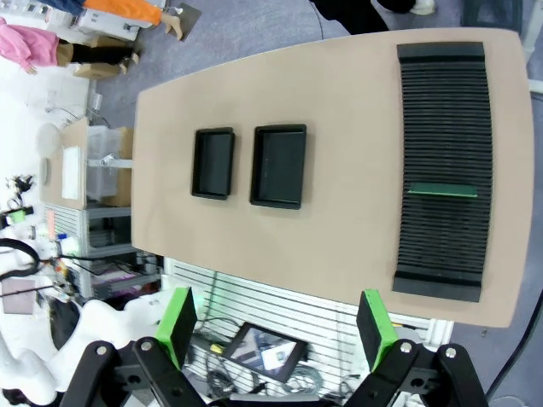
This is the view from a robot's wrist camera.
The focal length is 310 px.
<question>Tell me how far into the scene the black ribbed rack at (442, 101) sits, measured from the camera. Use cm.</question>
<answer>49.5 cm</answer>
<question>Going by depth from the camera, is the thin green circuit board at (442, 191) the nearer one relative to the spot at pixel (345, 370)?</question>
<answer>yes</answer>
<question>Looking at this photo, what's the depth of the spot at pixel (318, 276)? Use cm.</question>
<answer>67.5 cm</answer>
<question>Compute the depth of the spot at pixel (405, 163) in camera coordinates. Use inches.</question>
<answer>21.5 in</answer>
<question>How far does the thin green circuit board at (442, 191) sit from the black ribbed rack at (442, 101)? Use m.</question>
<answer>0.174 m</answer>
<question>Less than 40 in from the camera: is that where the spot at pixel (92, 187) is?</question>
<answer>no</answer>
